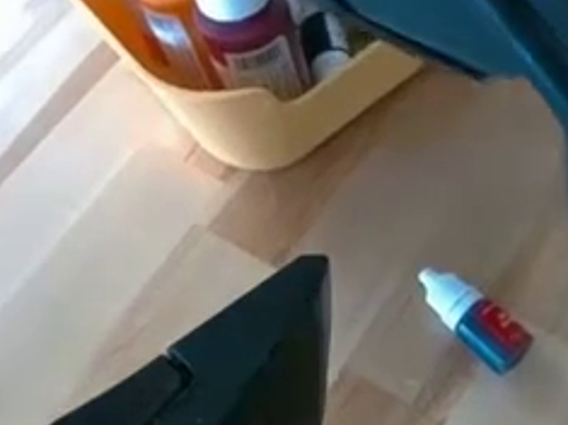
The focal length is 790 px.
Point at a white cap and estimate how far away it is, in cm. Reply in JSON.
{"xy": [453, 293], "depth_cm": 29.5}
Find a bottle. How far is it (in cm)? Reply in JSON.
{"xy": [247, 32], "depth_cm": 28.3}
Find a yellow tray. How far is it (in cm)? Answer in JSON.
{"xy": [259, 131], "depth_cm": 30.3}
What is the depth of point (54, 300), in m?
0.323
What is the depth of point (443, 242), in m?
0.323
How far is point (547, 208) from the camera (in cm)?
32.8
